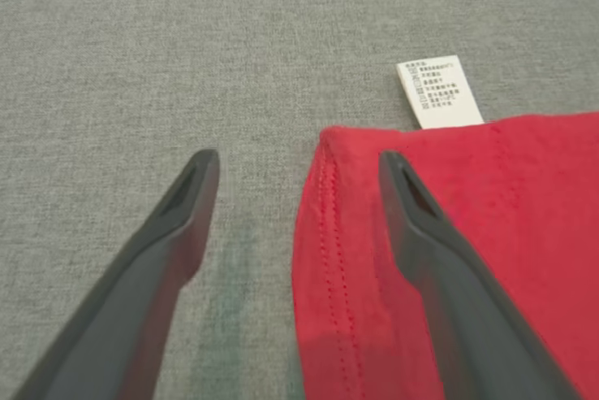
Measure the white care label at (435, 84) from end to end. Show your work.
True span ≈ 3.0 cm
Edge pixels: (425, 59), (452, 126)
Span in the image = sqrt((452 - 425)^2 + (126 - 59)^2) = 72 px
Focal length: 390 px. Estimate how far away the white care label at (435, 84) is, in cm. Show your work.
Distance = focal length * true span / span in the image = 390 * 3.0 / 72 = 16.2 cm
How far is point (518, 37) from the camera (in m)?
0.174
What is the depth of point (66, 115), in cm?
16.1
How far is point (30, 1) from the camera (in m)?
0.196
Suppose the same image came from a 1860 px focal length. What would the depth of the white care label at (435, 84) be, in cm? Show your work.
Distance = focal length * true span / span in the image = 1860 * 3.0 / 72 = 77.5 cm
